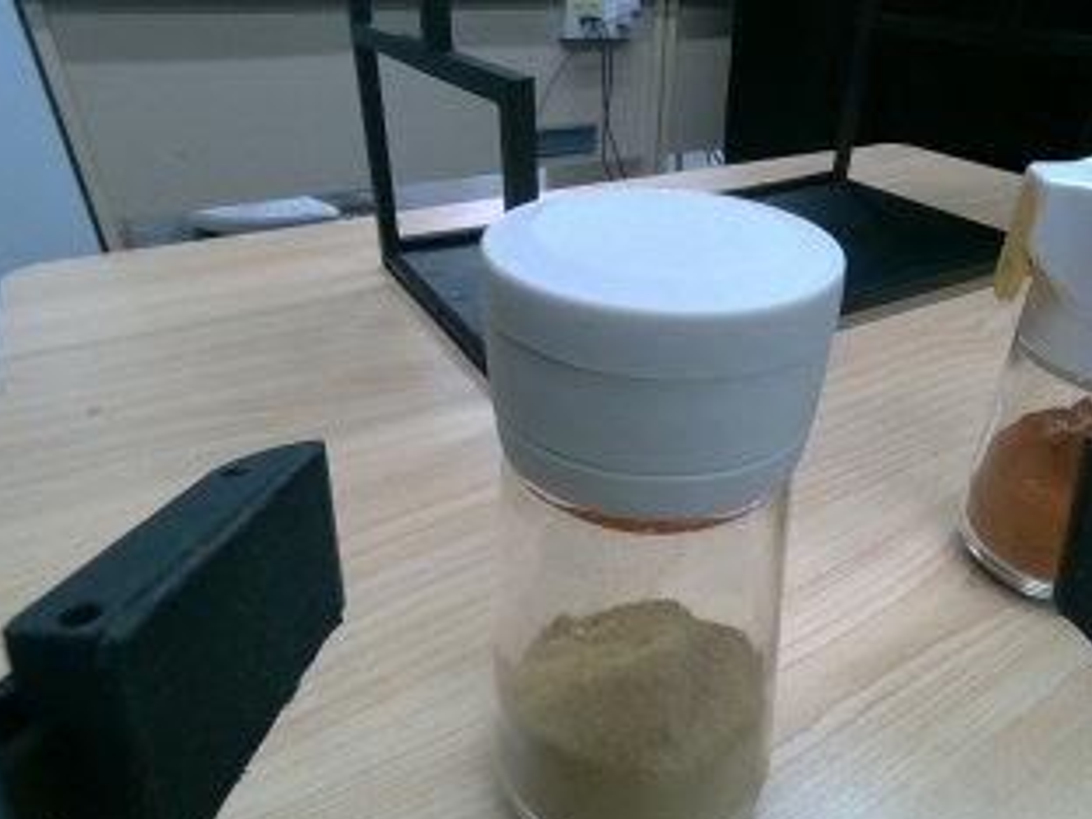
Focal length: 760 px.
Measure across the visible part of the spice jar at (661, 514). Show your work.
True size ≈ 5.9 cm
Edge pixels: (502, 514), (785, 514)
Apparent size = 785 − 502 = 283 px
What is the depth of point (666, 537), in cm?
14.2
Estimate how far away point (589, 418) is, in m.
0.129
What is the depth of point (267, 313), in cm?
46.1
